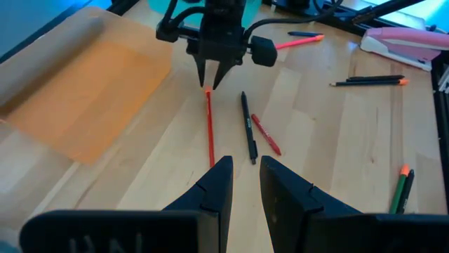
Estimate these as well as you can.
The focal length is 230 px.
**Question:** gripper to the black pen at pixel (251, 143): go left or go right?
[a] right
[b] left
**Answer:** a

**Question:** How far should I advance the hand so its fingertips are level with the black pen at pixel (251, 143)?
[a] 0.15 meters
[b] 0.25 meters
[c] 0.44 meters
[d] 0.75 meters
**Answer:** b

**Question:** does the gripper need to shift left to line up with the red crayon at pixel (255, 118)
[a] Yes
[b] No
**Answer:** b

